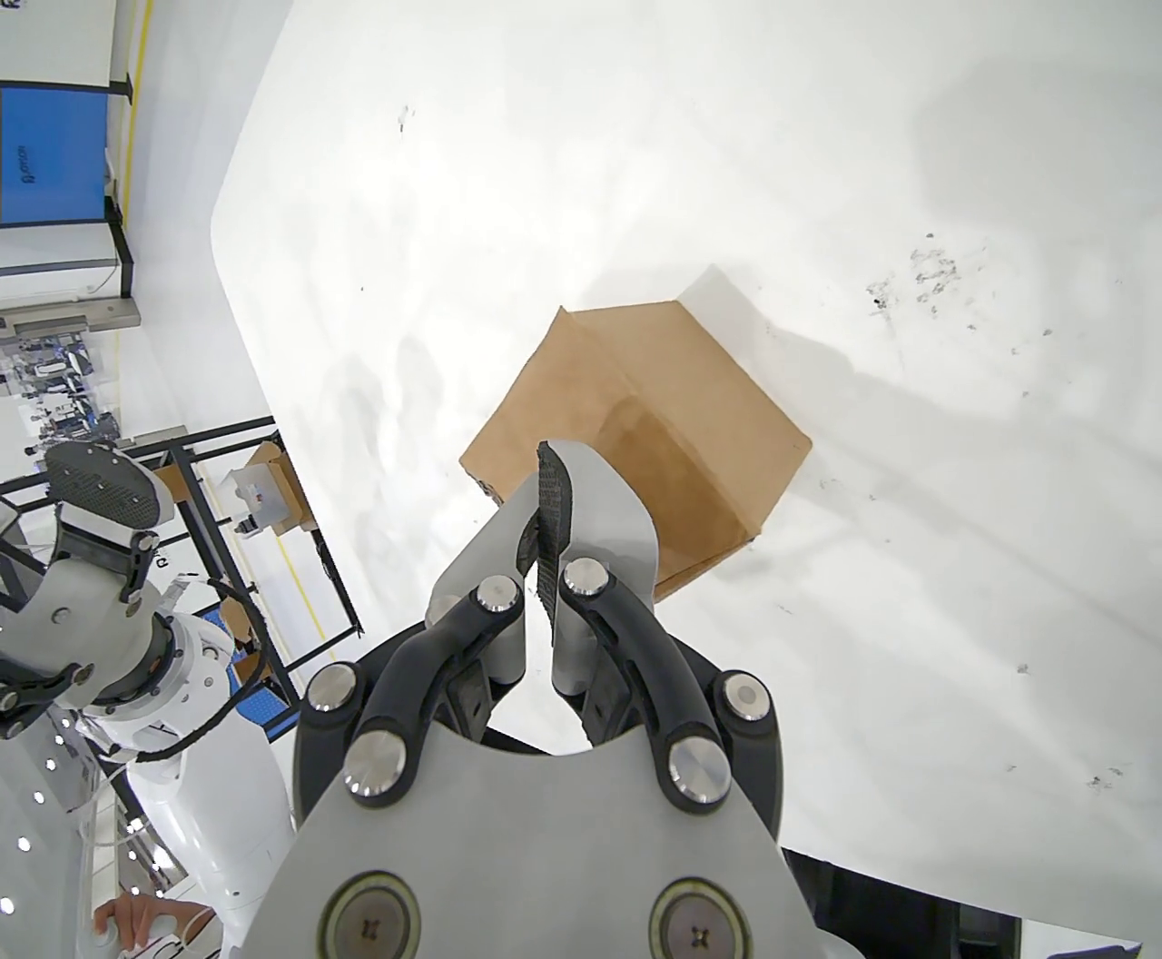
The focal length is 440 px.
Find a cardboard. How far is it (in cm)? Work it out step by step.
Position in the image: (639, 384)
Endpoints: (527, 361), (764, 519)
Apparent span = sqrt((764 - 527)^2 + (519 - 361)^2) = 285 px
Actual span ≈ 8.5 cm
Depth = focal length * actual span / apparent span = 440 * 8.5 / 285 = 13.1 cm
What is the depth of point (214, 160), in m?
1.864
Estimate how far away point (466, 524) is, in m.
0.333
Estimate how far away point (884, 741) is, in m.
0.179
